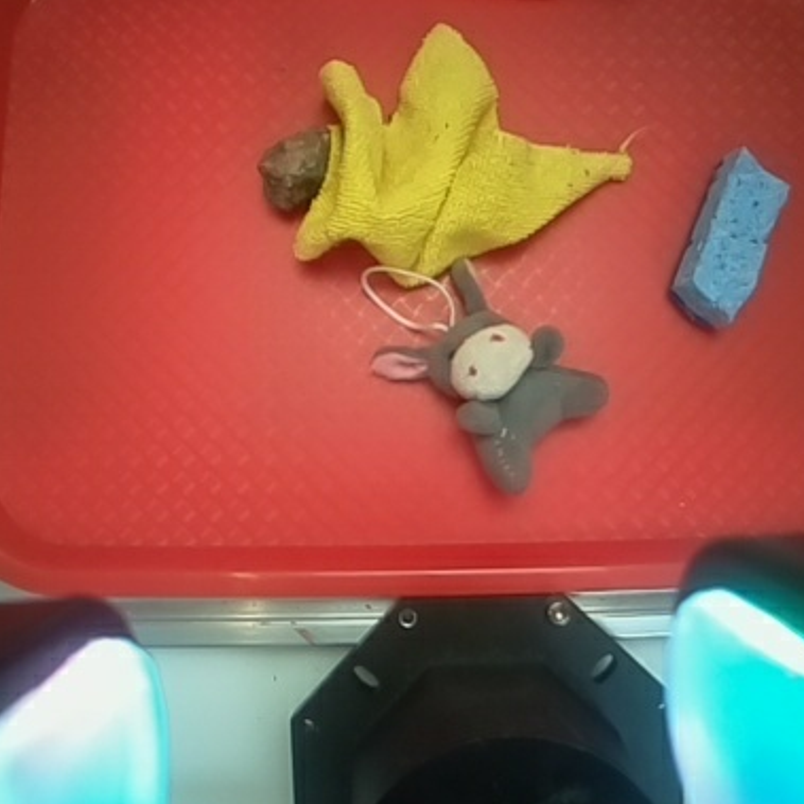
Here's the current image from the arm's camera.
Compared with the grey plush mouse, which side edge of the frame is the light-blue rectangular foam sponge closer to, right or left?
right
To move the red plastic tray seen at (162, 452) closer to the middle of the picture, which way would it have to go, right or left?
right
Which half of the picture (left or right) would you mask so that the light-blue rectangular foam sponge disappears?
right
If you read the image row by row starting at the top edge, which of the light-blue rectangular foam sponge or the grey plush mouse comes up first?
the light-blue rectangular foam sponge
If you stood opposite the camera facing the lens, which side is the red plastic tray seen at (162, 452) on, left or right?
right
